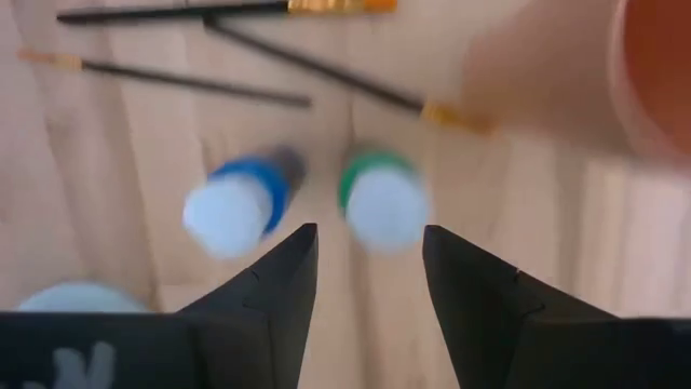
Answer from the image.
The small bottle at column 235, row 206 lies roughly 2.0 in from the fingertips.
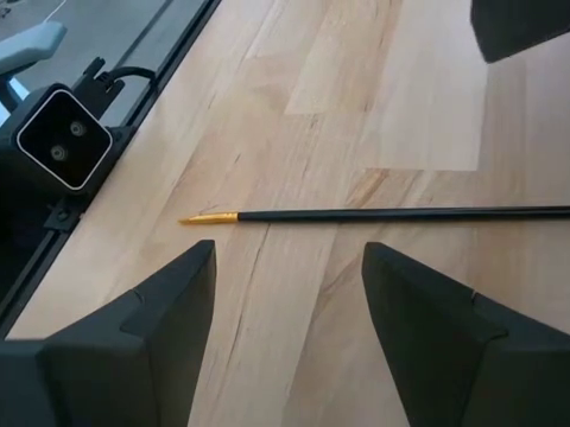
The thin dark-handled paintbrush at column 519, row 212 lies roughly 3.1 in from the fingertips.
